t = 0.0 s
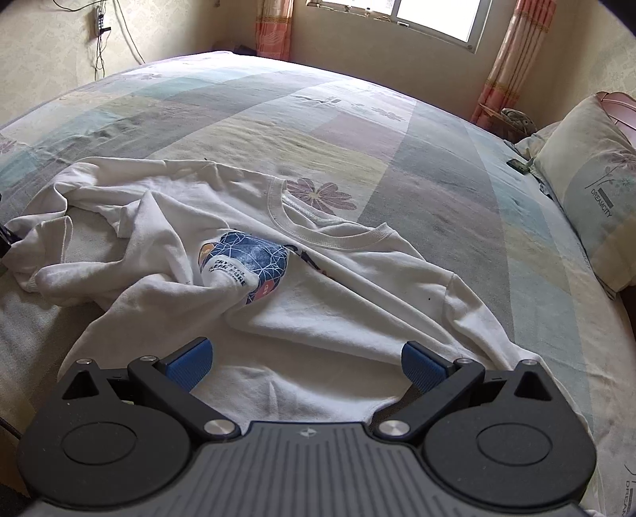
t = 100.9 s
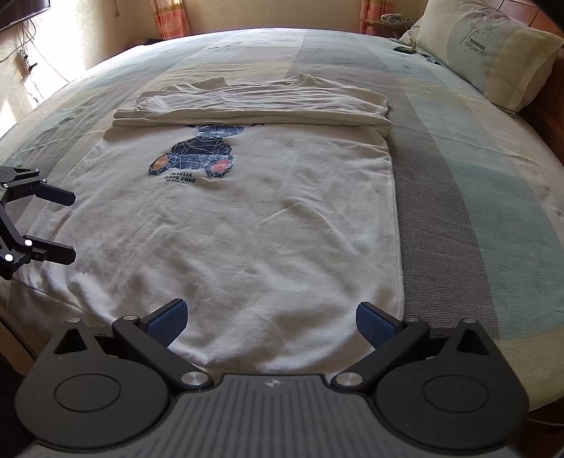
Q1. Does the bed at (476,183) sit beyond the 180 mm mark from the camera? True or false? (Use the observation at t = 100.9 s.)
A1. true

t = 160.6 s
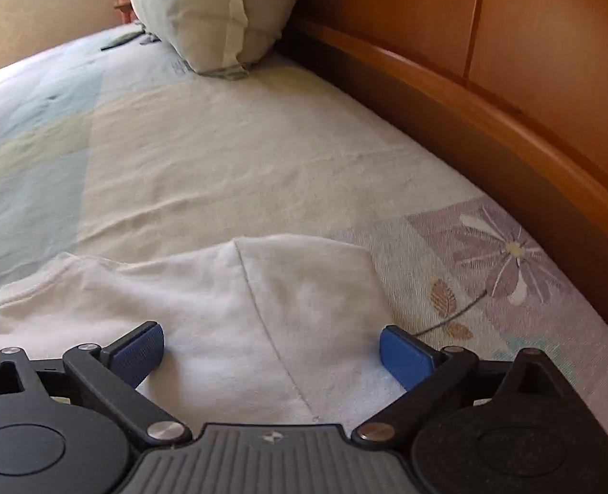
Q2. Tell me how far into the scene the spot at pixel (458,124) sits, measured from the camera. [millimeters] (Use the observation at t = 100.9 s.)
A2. 338

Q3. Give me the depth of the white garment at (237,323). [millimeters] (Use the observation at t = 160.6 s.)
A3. 140

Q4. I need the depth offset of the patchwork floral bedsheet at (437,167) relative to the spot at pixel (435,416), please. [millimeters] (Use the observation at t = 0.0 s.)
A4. 494

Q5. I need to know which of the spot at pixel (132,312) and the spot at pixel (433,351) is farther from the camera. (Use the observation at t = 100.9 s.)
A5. spot at pixel (132,312)

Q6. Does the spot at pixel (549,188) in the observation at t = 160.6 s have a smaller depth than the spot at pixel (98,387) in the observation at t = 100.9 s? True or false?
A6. false

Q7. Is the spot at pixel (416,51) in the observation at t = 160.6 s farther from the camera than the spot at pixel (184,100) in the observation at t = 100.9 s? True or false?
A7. false

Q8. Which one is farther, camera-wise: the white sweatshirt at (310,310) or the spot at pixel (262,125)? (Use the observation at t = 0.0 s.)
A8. spot at pixel (262,125)

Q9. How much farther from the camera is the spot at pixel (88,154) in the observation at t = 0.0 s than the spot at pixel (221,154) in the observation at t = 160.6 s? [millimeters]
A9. 91

